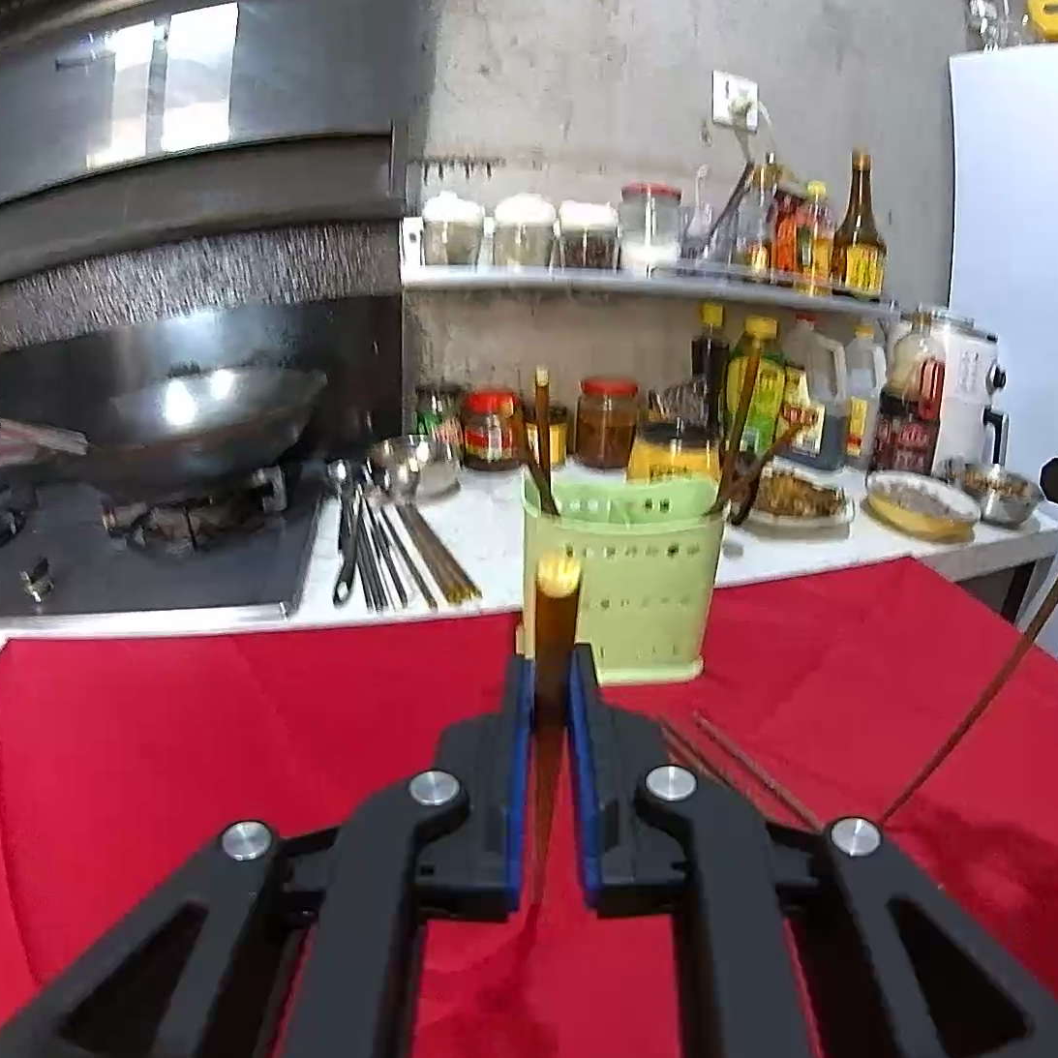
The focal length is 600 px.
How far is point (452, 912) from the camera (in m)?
0.063
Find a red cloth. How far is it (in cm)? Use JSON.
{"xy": [88, 765], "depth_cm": 29.3}
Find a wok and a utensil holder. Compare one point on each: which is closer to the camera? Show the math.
Wok: pixel (158, 455), depth ≈ 46.6 cm
Utensil holder: pixel (648, 542), depth ≈ 38.3 cm
Compare the depths: 38.3 < 46.6
Answer: utensil holder
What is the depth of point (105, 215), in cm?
58.3
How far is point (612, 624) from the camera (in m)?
0.409
